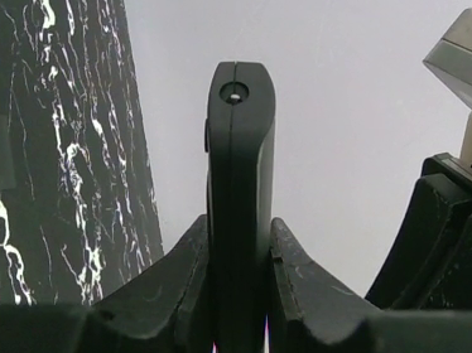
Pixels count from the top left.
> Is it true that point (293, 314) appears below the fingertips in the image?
yes
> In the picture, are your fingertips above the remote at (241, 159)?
no
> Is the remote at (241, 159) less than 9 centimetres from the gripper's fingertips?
yes
